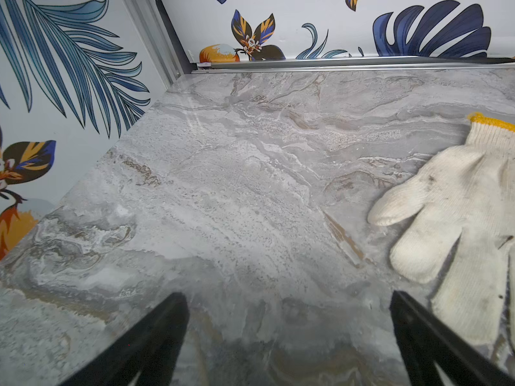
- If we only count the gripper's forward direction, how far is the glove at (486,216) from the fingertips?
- 7.4 centimetres more.
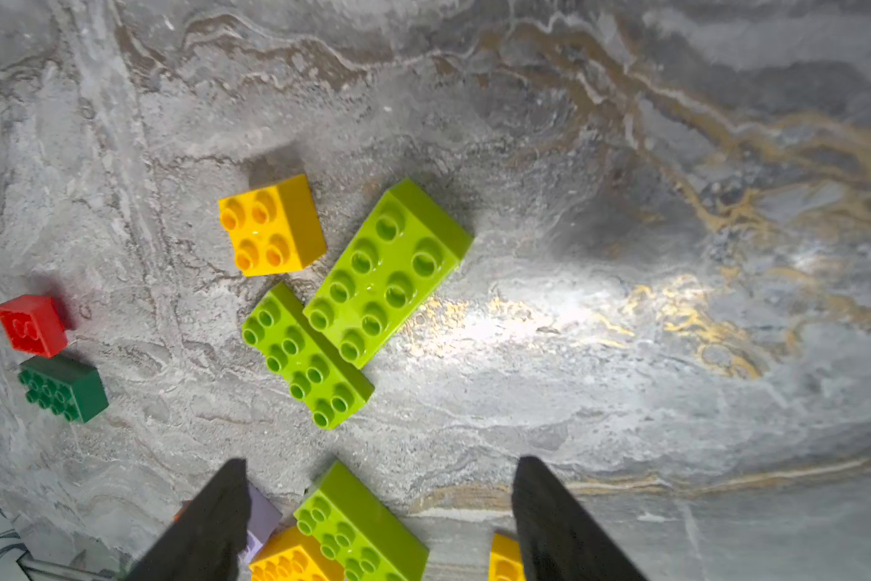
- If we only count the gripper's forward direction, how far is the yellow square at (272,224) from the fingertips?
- 8.3 centimetres more.
